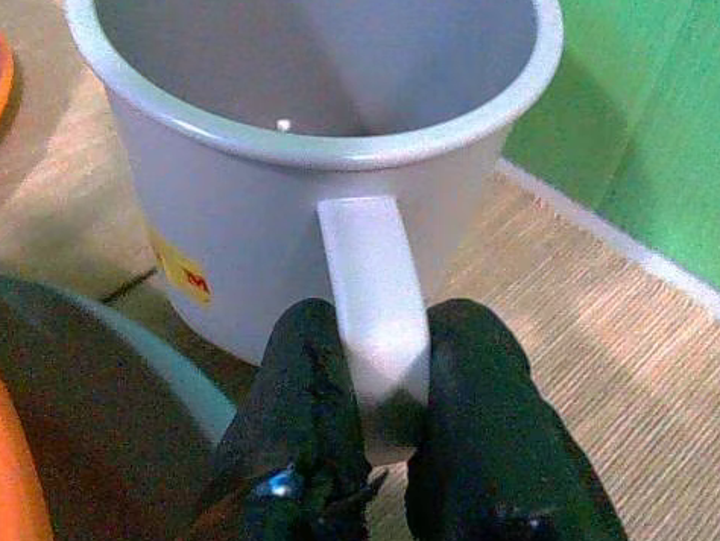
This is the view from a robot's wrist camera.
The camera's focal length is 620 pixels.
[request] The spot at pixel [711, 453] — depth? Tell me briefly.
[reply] The spot at pixel [711, 453] appears at a camera distance of 6.2 in.
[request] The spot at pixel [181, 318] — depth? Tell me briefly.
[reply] The spot at pixel [181, 318] appears at a camera distance of 6.5 in.
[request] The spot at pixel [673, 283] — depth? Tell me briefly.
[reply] The spot at pixel [673, 283] appears at a camera distance of 7.2 in.
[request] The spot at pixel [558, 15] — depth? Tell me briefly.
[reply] The spot at pixel [558, 15] appears at a camera distance of 4.5 in.
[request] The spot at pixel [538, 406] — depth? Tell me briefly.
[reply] The spot at pixel [538, 406] appears at a camera distance of 2.7 in.
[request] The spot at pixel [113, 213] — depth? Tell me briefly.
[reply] The spot at pixel [113, 213] appears at a camera distance of 7.6 in.
